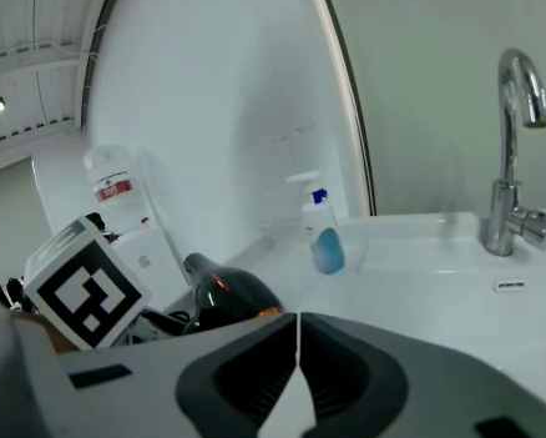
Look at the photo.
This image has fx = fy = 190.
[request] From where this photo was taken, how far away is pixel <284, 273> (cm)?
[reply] 34.5
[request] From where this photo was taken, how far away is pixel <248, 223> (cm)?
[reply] 54.8
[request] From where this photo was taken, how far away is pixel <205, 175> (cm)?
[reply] 58.8
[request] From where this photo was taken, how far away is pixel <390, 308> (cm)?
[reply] 19.2
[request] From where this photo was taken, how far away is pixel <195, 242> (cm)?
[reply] 79.5
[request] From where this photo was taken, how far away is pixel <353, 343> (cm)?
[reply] 6.5
